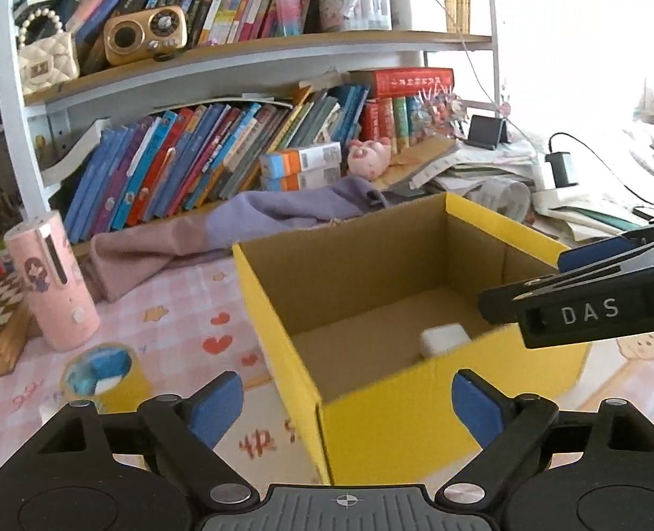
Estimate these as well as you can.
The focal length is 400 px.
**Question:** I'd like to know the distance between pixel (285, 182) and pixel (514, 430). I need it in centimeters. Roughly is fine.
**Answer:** approximately 67cm

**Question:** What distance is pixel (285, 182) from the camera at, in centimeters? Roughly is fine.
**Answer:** approximately 71cm

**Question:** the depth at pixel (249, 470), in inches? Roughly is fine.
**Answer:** approximately 11in

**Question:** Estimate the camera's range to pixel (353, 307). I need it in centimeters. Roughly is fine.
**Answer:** approximately 44cm

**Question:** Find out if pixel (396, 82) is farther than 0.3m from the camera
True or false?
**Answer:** true

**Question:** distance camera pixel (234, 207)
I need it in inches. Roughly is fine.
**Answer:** approximately 25in

